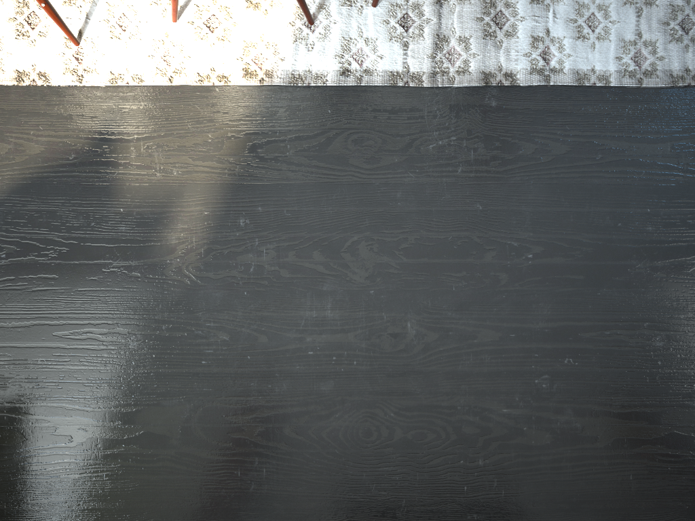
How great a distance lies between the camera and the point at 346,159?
1713 mm

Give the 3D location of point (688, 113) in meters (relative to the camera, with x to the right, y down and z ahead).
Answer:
(0.97, -0.42, 1.71)

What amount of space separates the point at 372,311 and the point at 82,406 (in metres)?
0.87

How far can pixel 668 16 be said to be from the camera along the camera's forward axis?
170 cm

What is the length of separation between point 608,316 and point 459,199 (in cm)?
54

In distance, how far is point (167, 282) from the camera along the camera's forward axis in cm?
171

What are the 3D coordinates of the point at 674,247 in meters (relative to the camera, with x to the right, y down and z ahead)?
(0.93, -0.04, 1.71)

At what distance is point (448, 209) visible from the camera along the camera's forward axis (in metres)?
1.71

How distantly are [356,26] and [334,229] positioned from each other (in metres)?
0.58

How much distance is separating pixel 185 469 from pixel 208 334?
1.28ft

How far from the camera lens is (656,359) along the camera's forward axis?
1713mm

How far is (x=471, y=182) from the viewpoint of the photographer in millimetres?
1713

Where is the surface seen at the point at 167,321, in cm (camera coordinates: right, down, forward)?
(-51, 17, 171)

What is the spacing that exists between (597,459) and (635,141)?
0.91 meters

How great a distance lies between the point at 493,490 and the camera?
5.62 ft

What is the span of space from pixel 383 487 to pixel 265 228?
808mm

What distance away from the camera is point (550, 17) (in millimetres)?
1707

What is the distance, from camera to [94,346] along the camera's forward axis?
5.62 ft
